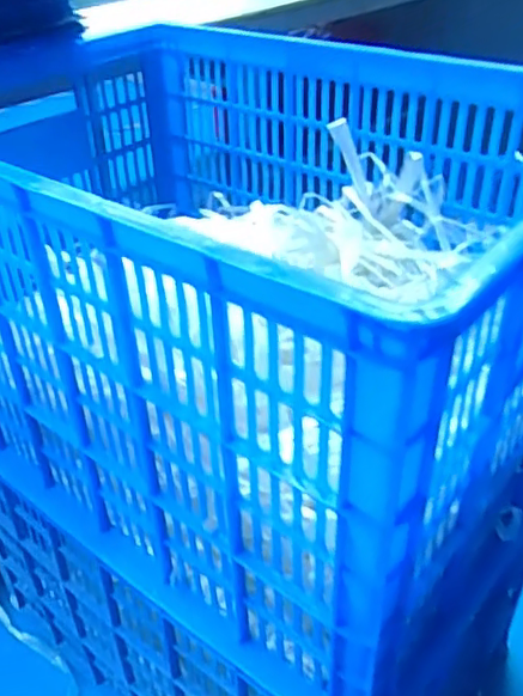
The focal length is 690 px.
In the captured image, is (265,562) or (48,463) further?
(48,463)

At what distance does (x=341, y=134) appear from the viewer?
831 millimetres

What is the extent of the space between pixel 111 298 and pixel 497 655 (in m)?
0.811

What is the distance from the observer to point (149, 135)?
99.2 cm

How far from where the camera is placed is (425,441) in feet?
1.305

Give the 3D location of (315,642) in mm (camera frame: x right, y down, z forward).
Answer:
(42, 230, 548)

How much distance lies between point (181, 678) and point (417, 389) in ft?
1.795

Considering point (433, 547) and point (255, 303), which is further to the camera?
point (433, 547)

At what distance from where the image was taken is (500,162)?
2.371 feet

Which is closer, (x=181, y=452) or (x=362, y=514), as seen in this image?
(x=362, y=514)

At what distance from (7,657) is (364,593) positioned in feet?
2.752

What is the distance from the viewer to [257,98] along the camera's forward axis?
34.14 inches

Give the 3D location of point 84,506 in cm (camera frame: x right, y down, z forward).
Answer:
(-19.1, 17.0, 74.0)

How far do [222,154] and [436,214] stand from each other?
33.4 centimetres

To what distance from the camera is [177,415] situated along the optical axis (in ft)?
1.616

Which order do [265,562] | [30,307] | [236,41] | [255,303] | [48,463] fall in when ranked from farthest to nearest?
[236,41] > [48,463] > [30,307] > [265,562] > [255,303]

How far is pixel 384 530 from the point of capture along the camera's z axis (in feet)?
1.364

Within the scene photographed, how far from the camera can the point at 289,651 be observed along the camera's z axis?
59.3 centimetres

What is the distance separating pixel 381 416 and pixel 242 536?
0.693 ft

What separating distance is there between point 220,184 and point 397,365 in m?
0.700

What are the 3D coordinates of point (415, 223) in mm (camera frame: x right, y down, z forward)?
(181, -147, 812)

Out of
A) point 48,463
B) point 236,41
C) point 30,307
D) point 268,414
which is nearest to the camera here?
point 268,414

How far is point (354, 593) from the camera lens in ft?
1.547
